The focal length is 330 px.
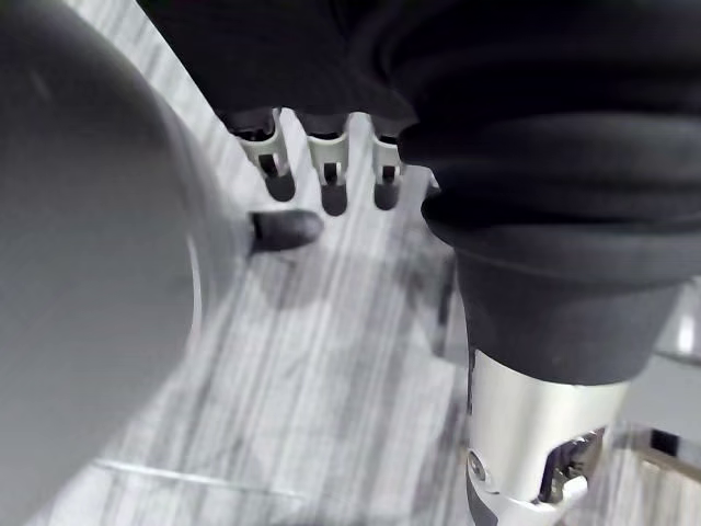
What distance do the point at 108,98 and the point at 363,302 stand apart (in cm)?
47.3

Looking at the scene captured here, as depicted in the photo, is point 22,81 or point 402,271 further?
point 402,271

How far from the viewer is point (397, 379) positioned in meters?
0.604

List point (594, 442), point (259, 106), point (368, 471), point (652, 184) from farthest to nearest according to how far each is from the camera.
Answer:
point (368, 471)
point (259, 106)
point (594, 442)
point (652, 184)

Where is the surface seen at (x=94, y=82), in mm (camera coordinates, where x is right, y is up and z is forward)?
(-136, 97, 169)

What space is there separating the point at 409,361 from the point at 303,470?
255mm

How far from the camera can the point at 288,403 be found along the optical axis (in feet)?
1.832

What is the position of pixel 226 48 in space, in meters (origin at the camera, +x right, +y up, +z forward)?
(-0.029, 0.048, 0.072)

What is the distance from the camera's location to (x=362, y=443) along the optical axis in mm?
579

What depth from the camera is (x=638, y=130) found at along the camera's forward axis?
42mm

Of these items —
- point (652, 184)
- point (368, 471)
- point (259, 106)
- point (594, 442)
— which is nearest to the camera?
point (652, 184)

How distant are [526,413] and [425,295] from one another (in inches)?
22.32

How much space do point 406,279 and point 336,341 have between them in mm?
173

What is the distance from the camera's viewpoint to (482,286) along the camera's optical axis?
6.7 cm

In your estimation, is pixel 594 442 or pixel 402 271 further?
pixel 402 271

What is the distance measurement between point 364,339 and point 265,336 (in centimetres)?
17.1

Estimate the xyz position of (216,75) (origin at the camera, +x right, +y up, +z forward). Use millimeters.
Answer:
(-35, 48, 82)

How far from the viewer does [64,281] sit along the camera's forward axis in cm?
14.9

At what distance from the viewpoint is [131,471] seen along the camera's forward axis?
0.502 m

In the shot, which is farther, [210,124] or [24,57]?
[210,124]

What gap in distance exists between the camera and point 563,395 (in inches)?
2.57

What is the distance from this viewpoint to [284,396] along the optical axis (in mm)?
558

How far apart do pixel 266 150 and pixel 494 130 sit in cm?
11.7
